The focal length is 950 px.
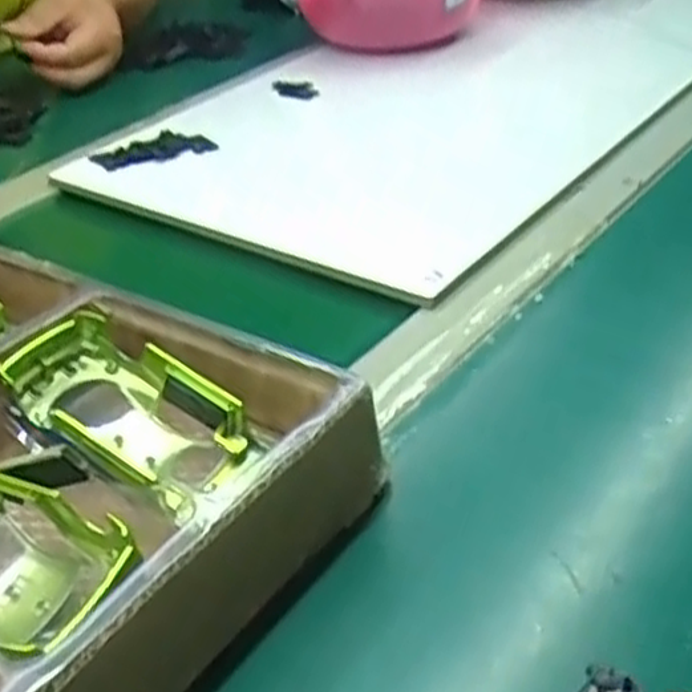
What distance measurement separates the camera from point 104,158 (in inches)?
26.17

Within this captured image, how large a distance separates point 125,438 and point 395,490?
4.62 inches

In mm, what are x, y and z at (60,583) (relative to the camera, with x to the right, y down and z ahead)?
(-101, 84, 339)

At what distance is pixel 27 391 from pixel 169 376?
63 millimetres

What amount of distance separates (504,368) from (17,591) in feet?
0.78

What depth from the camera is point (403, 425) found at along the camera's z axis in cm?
41.7

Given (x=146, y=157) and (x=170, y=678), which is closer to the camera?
(x=170, y=678)

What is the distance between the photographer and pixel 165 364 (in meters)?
0.40

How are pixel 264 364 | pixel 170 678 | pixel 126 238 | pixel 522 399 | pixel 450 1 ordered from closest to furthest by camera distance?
1. pixel 170 678
2. pixel 264 364
3. pixel 522 399
4. pixel 126 238
5. pixel 450 1

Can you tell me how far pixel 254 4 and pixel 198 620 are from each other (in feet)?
2.63

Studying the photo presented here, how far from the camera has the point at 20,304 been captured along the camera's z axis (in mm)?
495

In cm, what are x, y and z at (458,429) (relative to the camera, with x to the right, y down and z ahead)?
(5.0, 3.7, 42.6)

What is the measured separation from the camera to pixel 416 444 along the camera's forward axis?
411 mm

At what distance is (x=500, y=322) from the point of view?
0.48 meters

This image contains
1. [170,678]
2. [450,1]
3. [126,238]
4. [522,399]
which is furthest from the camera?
[450,1]

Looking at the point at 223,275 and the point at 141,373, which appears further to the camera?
the point at 223,275

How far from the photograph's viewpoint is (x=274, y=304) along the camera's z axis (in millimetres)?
553

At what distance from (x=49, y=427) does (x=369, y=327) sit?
0.20 meters

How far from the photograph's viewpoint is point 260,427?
41.4cm

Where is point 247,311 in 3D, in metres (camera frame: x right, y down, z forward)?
(-0.058, -0.020, 0.561)

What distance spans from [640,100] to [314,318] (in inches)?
20.32

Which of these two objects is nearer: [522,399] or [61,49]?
[522,399]

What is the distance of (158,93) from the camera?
0.84 metres
